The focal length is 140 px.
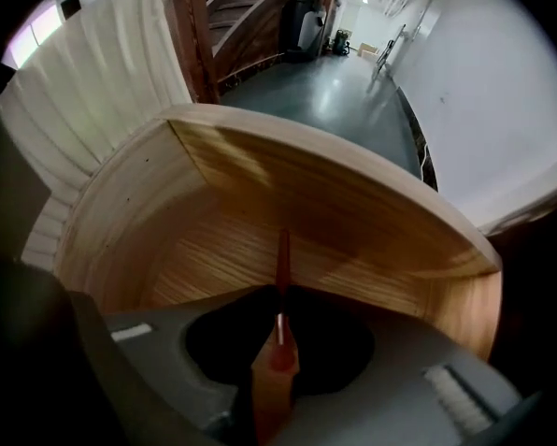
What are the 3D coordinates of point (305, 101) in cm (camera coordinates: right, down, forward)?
(16.4, -76.7, 71.0)

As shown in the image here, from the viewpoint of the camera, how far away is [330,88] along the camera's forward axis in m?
0.813

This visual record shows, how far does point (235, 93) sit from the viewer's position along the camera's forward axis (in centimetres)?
69.0

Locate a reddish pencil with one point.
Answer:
(270, 384)

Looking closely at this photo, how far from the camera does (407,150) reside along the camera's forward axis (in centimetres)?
68.0

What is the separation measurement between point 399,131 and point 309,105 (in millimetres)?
726

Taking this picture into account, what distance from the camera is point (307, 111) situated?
67.7 centimetres

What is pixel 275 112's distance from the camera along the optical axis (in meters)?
0.649

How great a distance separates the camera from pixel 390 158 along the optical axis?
634 millimetres

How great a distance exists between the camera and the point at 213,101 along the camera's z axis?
0.530 meters

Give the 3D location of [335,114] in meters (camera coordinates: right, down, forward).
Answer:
(0.346, -0.667, 0.698)

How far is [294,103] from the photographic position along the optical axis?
27.24 inches

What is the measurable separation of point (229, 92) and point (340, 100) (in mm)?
778
